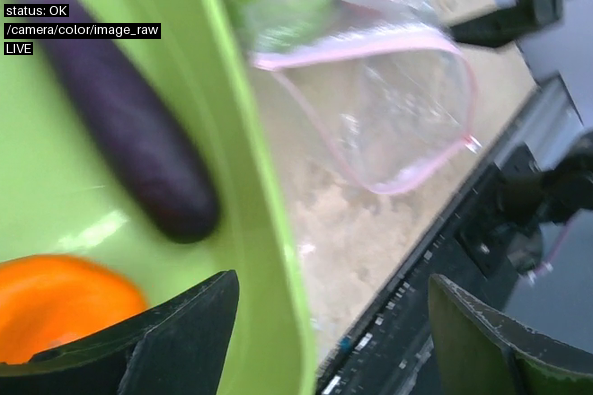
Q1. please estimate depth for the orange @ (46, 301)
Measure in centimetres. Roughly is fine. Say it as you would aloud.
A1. eighteen centimetres

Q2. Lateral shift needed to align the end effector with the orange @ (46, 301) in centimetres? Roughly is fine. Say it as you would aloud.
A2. left fourteen centimetres

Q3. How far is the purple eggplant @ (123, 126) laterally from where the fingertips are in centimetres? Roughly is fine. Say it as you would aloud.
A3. left twelve centimetres

